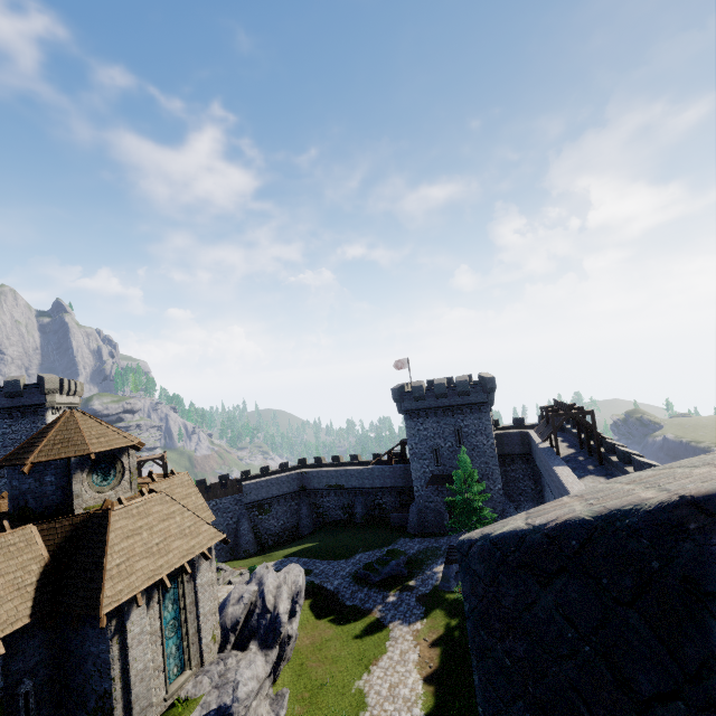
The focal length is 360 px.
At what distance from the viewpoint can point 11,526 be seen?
1669 centimetres

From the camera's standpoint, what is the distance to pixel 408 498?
46438mm

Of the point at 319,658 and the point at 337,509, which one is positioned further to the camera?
the point at 337,509

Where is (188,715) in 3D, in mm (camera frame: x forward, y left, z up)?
(16000, 7575, -15975)

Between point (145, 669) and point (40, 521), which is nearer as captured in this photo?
point (145, 669)

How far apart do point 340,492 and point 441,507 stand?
14.4 m

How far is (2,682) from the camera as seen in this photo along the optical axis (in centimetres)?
1347

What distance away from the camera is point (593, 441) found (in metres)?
30.6

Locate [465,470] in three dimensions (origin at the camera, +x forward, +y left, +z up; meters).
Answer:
(33.09, -9.98, -10.39)

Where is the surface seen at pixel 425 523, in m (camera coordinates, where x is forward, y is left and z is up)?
(41.75, -7.89, -19.24)

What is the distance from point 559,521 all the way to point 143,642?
830 inches

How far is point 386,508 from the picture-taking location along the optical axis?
4741 cm

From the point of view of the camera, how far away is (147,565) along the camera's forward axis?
16406mm

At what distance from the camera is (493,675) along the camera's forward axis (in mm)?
1660

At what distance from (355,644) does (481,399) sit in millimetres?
25652

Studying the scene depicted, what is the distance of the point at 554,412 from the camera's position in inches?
1228

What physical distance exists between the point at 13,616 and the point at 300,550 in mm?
30025

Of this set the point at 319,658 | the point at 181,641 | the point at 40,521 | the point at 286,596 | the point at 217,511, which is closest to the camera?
the point at 40,521

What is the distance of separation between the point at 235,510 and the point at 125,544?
3378cm

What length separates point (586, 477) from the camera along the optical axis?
25422mm

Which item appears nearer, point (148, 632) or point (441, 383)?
point (148, 632)

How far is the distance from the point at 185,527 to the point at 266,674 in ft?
28.6

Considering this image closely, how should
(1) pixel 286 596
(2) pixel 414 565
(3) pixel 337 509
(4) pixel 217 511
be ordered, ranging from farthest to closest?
(3) pixel 337 509, (4) pixel 217 511, (2) pixel 414 565, (1) pixel 286 596
